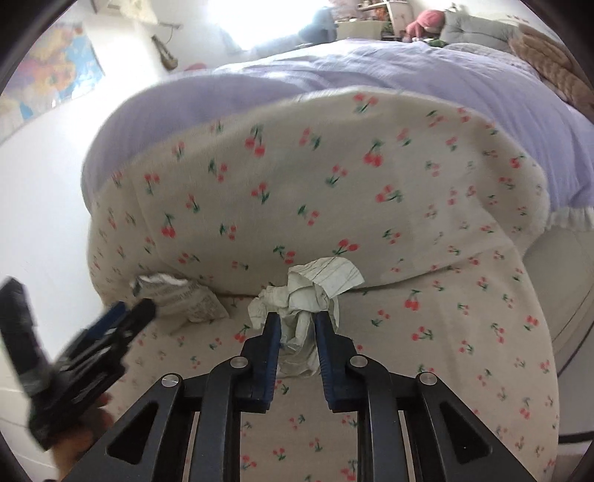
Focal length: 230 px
Please compute the straight-line distance between the wrapper at pixel (x=185, y=296) and the lavender duvet at pixel (x=408, y=81). (in m) Roughly is fine. Reply in plain English. Around 0.29 metres.
How far does the point at (x=434, y=365) lie from the point of view of this shot? (in m) Roughly is fine. Reply in plain English. It's roughly 0.14 metres from the lens.
How far from the camera would you say the wrapper at pixel (x=185, y=296) is? (in m) Roughly is fine. Reply in plain English. I'd say 0.18 metres.
